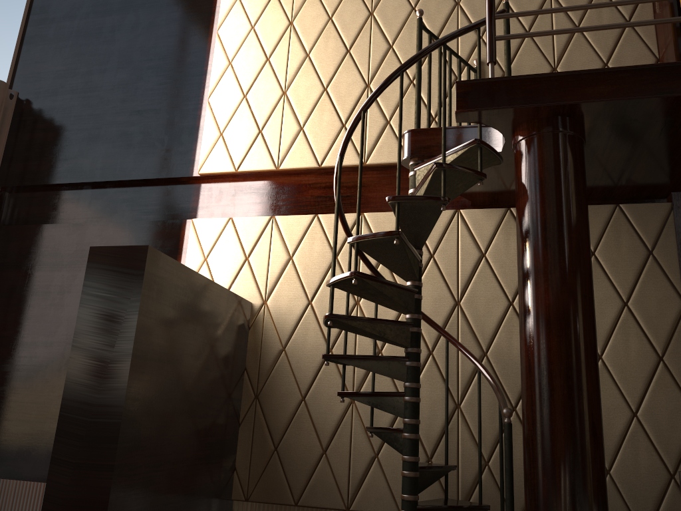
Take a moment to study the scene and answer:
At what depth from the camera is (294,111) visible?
4125 mm

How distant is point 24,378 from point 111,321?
6.44 ft

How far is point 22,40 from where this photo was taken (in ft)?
16.5

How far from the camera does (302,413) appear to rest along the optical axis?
11.4 feet

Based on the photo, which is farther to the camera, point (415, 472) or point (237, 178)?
point (237, 178)

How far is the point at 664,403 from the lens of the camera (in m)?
3.05

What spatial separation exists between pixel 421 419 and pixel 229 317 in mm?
1247

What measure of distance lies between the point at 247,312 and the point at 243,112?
4.86 feet

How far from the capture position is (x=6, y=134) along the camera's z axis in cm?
474

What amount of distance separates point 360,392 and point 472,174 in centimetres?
122

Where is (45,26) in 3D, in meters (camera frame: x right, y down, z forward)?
(-2.50, -1.94, 5.00)

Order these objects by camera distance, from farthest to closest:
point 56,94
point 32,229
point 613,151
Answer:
point 56,94 > point 32,229 > point 613,151

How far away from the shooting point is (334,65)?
4145 millimetres

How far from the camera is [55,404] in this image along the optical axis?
3.94 meters

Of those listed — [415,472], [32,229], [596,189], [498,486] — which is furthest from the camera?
[32,229]

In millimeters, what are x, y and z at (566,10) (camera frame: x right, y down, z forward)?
(1048, -1131, 2730)

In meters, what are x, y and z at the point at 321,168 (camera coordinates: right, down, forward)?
(-0.13, -0.58, 3.97)

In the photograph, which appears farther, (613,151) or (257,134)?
(257,134)

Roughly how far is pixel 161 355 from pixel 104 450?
1.59ft

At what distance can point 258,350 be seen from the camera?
367 cm

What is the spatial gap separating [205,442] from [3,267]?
235cm

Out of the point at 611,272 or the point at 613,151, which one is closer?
the point at 613,151

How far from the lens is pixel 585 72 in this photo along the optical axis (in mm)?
2570
